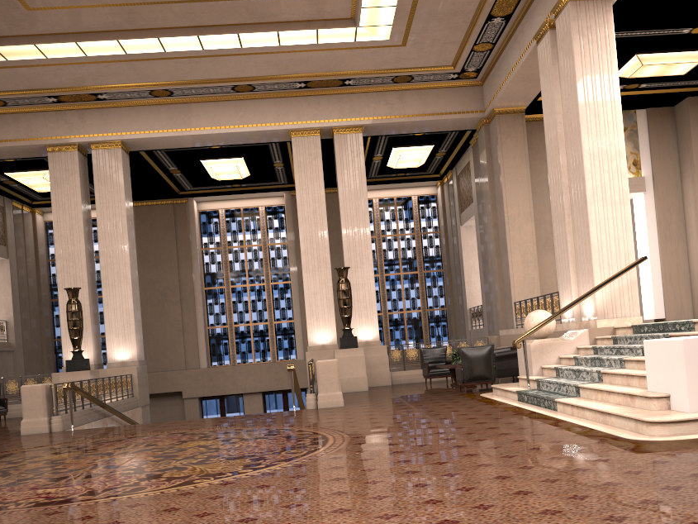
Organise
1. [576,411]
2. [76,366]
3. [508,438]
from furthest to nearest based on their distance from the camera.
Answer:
[76,366]
[576,411]
[508,438]

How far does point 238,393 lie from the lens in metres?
23.5

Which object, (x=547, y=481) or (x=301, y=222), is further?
(x=301, y=222)

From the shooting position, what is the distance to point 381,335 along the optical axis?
24.9 m

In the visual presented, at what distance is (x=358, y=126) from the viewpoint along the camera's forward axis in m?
18.2

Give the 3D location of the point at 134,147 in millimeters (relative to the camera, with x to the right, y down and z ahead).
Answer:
(-5303, -2799, 18523)

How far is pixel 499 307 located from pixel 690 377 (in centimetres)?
1142

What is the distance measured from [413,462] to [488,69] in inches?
527

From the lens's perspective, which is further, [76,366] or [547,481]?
[76,366]

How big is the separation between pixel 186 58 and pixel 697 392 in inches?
501

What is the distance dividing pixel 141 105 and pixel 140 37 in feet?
10.9

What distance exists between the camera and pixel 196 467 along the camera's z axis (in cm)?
670

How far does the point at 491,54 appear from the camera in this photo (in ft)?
54.5

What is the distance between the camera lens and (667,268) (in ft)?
59.2

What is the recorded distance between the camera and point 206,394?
23.5 meters

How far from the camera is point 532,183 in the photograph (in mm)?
18184

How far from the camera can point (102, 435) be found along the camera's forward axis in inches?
416

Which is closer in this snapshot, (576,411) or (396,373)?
(576,411)

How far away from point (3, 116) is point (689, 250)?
1687cm

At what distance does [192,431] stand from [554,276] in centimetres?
1089

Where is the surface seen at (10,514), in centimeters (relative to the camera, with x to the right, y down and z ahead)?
(-243, 181, 515)

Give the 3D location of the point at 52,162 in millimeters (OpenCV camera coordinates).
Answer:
(-7034, -2334, 17817)

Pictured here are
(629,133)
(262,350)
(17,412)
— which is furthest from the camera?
(262,350)
